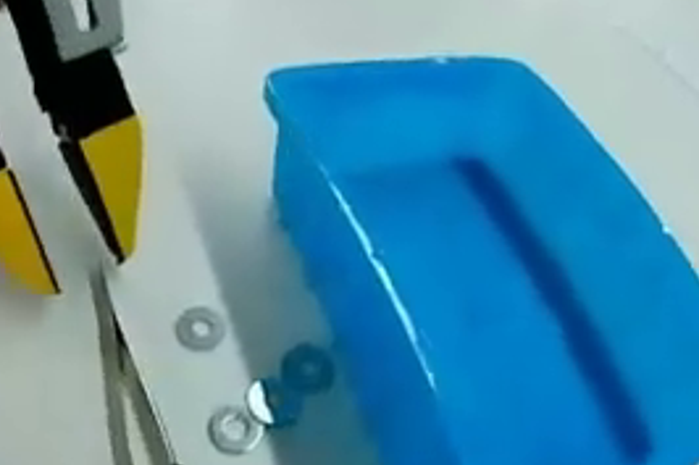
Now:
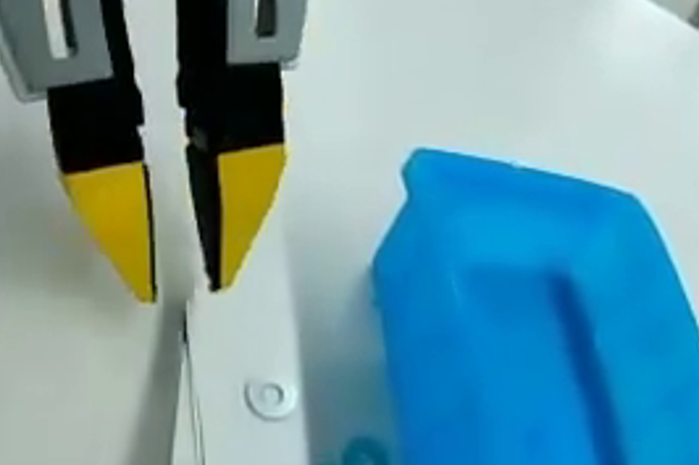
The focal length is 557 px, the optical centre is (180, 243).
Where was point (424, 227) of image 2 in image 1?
[305, 142]
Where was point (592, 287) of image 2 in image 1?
[502, 158]
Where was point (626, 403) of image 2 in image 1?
[568, 254]
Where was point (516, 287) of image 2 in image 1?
[425, 180]
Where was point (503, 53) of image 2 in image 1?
out of view
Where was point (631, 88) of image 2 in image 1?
out of view
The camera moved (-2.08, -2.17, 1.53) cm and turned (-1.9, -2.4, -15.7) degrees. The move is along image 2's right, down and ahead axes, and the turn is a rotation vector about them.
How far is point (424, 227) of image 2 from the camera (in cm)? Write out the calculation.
Same point in image 1: (305, 142)
Lens distortion: too large to triangulate
Depth ≈ 15.5 cm
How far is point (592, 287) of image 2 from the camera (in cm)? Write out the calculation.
Same point in image 1: (502, 158)
Lens distortion: too large to triangulate
Depth ≈ 18.8 cm
